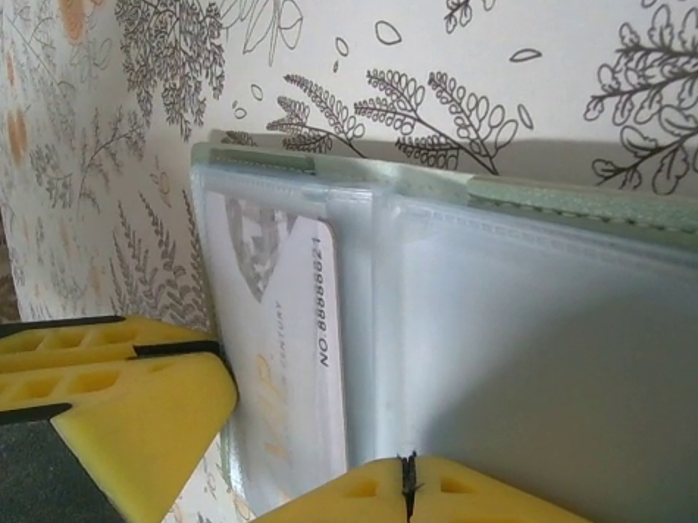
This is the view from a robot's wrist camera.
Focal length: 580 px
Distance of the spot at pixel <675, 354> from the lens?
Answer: Approximately 5.9 centimeters
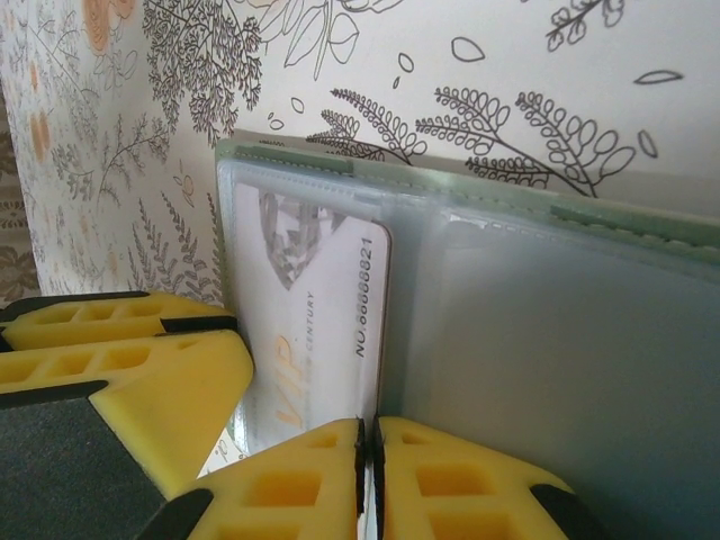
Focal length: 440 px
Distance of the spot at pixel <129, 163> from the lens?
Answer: Approximately 20.2 centimeters
